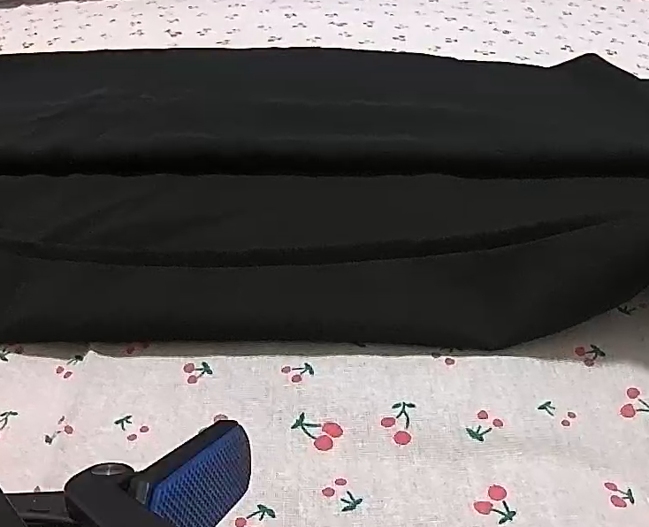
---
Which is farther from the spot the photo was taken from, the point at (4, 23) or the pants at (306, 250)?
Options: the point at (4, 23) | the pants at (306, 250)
the point at (4, 23)
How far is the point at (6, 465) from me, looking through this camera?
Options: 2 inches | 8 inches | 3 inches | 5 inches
8 inches
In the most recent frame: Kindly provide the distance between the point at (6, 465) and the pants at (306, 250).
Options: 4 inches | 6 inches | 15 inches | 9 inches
6 inches
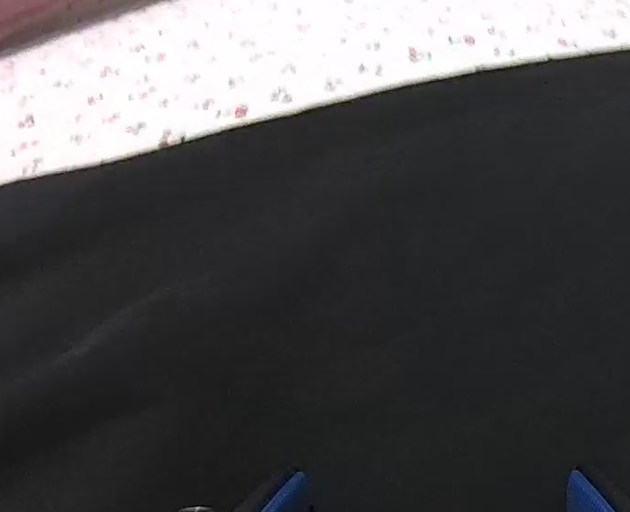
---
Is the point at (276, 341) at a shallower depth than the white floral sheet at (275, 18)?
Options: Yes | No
Yes
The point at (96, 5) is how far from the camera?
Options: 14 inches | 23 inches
23 inches
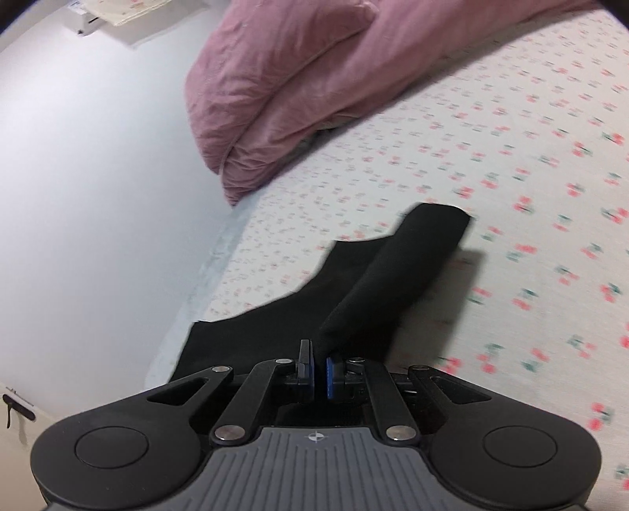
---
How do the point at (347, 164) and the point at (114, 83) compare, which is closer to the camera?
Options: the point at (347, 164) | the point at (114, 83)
the point at (347, 164)
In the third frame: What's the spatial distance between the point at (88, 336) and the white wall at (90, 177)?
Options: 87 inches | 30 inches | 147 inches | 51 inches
30 inches
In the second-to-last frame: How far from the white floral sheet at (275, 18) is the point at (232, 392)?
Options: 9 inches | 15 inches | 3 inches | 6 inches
15 inches
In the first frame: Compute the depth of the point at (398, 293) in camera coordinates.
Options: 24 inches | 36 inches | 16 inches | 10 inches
10 inches
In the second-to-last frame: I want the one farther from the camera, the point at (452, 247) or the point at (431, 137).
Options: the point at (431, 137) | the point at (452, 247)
the point at (431, 137)
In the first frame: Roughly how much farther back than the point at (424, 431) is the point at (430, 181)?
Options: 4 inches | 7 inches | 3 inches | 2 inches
4 inches
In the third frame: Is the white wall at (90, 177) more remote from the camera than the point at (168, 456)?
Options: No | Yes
Yes
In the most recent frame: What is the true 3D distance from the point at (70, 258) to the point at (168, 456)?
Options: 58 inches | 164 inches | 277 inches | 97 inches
58 inches
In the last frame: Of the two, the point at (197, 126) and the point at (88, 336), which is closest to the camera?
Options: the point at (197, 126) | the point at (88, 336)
the point at (197, 126)
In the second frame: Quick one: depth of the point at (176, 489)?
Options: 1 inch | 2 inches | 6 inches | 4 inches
6 inches
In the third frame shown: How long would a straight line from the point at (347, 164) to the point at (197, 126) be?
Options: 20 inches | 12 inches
20 inches
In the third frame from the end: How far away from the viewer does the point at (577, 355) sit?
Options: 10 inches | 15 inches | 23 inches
10 inches
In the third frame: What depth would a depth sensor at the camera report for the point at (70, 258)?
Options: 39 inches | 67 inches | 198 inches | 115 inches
39 inches
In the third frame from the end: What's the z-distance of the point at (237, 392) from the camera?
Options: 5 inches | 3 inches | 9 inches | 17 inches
9 inches
